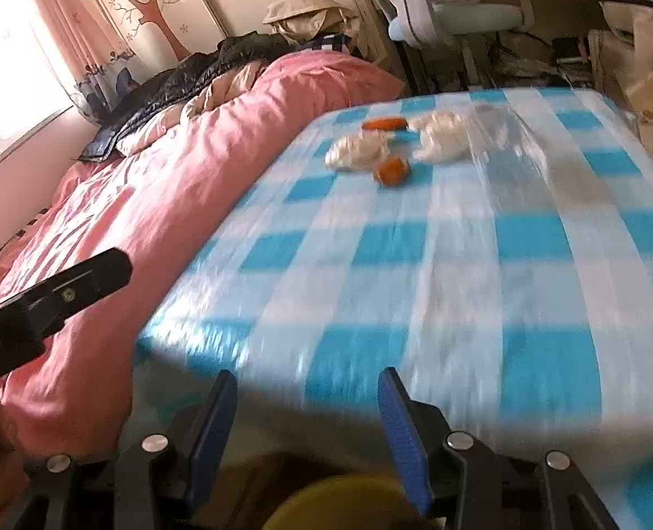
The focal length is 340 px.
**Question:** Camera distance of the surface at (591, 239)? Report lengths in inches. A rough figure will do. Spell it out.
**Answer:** Eight inches.

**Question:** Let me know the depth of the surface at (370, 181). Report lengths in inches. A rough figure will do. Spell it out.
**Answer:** Fourteen inches.

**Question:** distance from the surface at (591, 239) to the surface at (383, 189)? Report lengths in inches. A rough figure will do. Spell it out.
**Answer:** Eight inches.

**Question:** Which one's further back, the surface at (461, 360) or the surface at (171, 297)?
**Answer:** The surface at (171, 297).

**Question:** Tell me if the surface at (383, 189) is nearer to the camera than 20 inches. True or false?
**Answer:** True.

